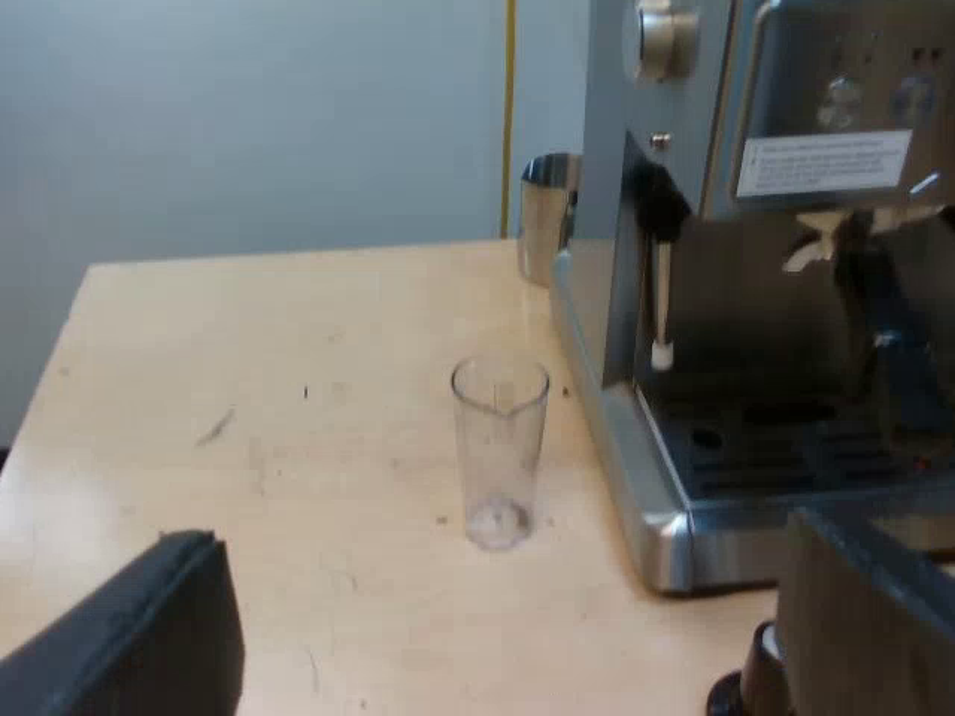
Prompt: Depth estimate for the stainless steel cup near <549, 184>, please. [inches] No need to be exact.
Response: 29 in

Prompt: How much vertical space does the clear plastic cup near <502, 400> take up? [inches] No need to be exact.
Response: 4 in

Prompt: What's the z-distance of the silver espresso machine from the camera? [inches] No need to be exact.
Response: 21 in

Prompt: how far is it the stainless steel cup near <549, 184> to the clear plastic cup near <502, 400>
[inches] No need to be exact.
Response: 12 in

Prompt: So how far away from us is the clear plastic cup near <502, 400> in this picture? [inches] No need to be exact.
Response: 20 in

